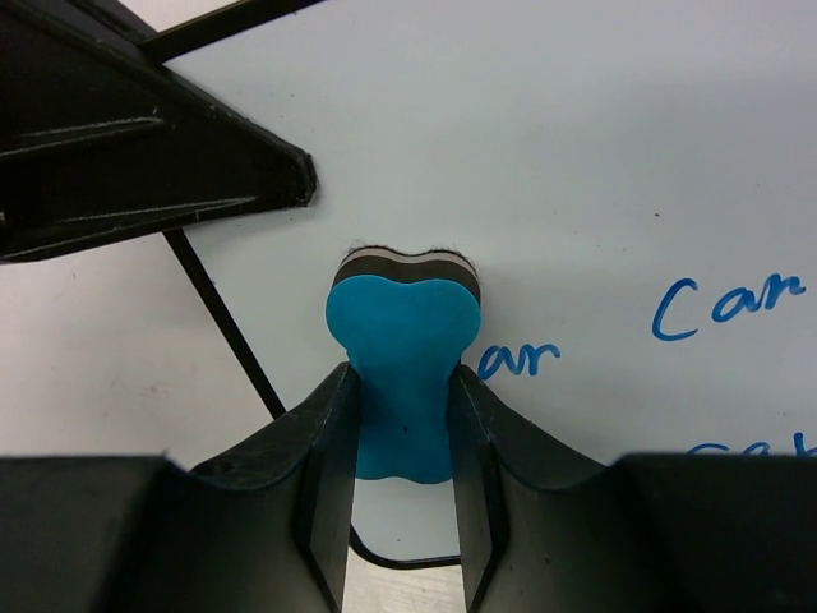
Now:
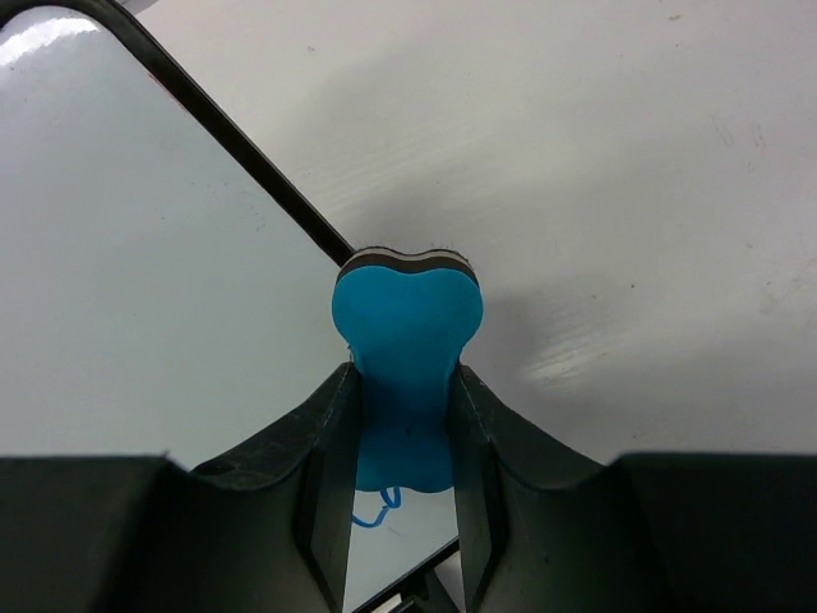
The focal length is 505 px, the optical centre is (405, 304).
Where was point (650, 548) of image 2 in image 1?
on the gripper
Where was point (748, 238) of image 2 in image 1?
out of view
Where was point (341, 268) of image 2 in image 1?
moved
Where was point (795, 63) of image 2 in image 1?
out of view
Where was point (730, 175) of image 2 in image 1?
out of view
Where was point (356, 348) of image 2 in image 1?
moved
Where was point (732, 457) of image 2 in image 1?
on the gripper
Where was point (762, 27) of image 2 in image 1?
out of view
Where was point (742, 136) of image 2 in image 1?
out of view
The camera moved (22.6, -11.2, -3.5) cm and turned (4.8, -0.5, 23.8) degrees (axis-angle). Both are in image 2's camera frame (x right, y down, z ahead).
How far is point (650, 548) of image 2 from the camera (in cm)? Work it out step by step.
Match in image 1: it moves with the camera, so can't triangulate
Depth: about 3.1 cm
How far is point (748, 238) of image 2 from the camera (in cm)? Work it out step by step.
Match in image 1: out of view, so can't triangulate
Depth: about 19.3 cm
